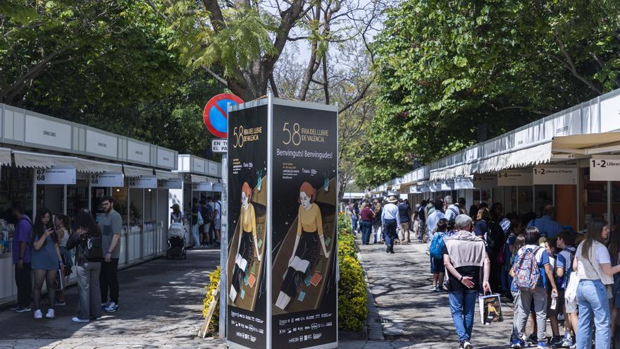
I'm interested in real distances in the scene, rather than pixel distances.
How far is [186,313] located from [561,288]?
18.5 ft

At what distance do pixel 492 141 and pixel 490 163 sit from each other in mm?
1927

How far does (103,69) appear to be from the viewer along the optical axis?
18453 mm

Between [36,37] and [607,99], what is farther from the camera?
[36,37]

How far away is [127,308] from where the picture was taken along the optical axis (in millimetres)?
11391

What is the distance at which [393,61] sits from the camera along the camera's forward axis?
19969 mm

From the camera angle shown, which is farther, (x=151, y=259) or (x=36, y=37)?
(x=151, y=259)

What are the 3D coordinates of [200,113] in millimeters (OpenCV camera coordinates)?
(-5628, -3113, 35781)

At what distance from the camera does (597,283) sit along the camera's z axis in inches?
283

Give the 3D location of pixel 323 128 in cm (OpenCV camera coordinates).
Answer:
(15, -49, 748)

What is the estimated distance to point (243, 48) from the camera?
9.51 m

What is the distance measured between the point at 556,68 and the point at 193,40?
15.1m

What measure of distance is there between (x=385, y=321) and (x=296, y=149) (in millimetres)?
4018

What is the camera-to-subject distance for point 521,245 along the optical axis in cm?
890

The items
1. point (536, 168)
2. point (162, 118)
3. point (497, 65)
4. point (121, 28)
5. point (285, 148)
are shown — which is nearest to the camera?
point (285, 148)

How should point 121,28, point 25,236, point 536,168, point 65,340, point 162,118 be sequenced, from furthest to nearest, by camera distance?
point 162,118, point 121,28, point 536,168, point 25,236, point 65,340

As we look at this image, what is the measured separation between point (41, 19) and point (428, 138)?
16.7 m

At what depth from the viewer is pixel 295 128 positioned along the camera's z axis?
723 centimetres

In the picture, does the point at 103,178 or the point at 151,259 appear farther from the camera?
the point at 151,259

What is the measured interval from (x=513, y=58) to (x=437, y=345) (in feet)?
33.3

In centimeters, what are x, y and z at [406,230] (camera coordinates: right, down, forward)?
(394, 228, 2850)

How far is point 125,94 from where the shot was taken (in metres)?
19.2

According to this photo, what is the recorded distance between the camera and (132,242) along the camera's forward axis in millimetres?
18281
